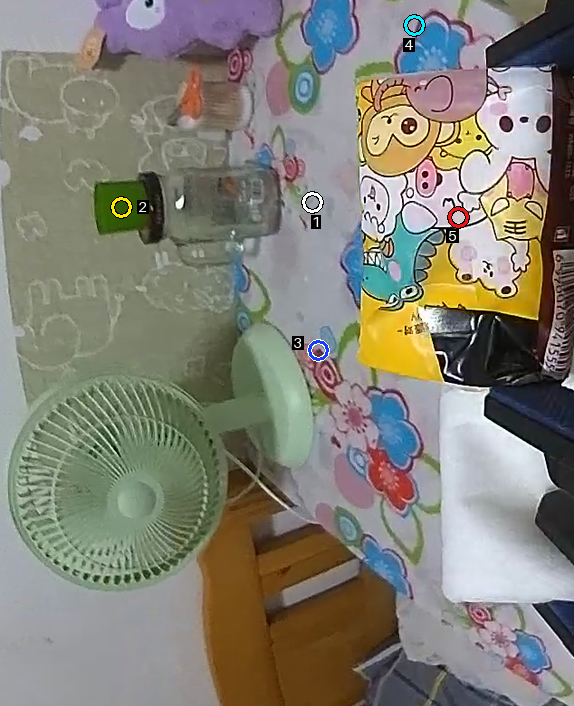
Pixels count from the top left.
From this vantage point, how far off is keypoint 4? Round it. 33 centimeters
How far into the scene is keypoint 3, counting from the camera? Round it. 55 centimeters
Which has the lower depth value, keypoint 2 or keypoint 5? keypoint 5
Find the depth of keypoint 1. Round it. 50 centimeters
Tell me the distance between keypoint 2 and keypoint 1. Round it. 18 centimeters
